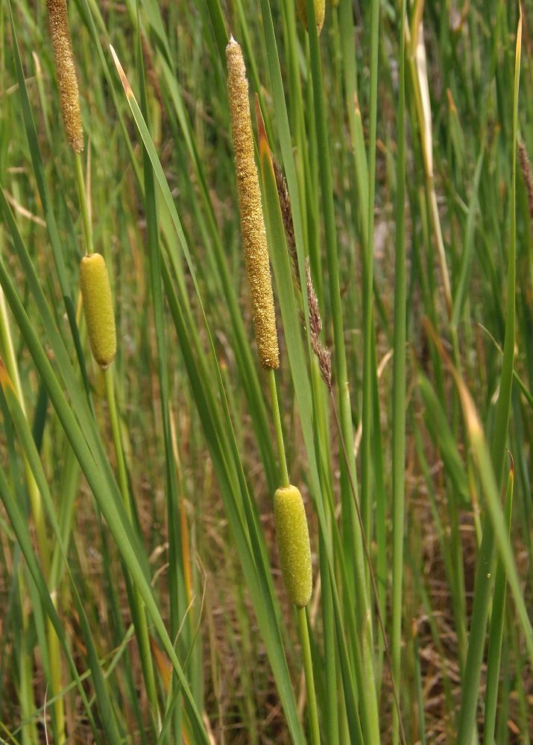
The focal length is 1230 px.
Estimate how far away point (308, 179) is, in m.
0.66
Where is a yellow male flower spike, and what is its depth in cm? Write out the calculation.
Position in the image: (250, 211)
Edge pixels: (230, 39), (270, 367)
Size in pixels = √((270 − 230)² + (367 − 39)²) = 330 px
Physical size ≈ 14.3 cm
Distance = focal length × physical size / size in pixels = 1230 × 14.3 / 330 = 53.3 cm
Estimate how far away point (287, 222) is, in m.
0.58
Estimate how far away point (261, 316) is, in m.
0.54
